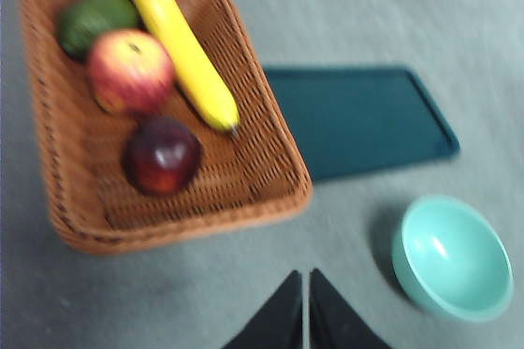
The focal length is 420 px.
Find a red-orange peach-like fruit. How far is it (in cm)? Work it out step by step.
Pixel: (132, 68)
Edges: (128, 29), (132, 111)
Apparent size = √((132 - 128)² + (111 - 29)²) = 82 px
Physical size ≈ 7.0 cm
Distance from the camera = focal length × physical size / apparent size = 420 × 7.0 / 82 = 35.9 cm
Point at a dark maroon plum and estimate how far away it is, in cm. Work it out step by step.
Pixel: (162, 154)
Edges: (137, 189), (185, 126)
Apparent size = √((185 - 137)² + (189 - 126)²) = 79 px
Physical size ≈ 6.3 cm
Distance from the camera = focal length × physical size / apparent size = 420 × 6.3 / 79 = 33.5 cm
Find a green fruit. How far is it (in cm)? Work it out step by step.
Pixel: (96, 20)
Edges: (59, 42), (130, 1)
Apparent size = √((130 - 59)² + (42 - 1)²) = 82 px
Physical size ≈ 7.6 cm
Distance from the camera = focal length × physical size / apparent size = 420 × 7.6 / 82 = 38.9 cm
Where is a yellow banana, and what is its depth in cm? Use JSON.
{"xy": [179, 42], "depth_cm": 40.7}
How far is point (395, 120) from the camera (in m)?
0.56
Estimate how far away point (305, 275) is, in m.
0.40
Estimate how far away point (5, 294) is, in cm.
30.0
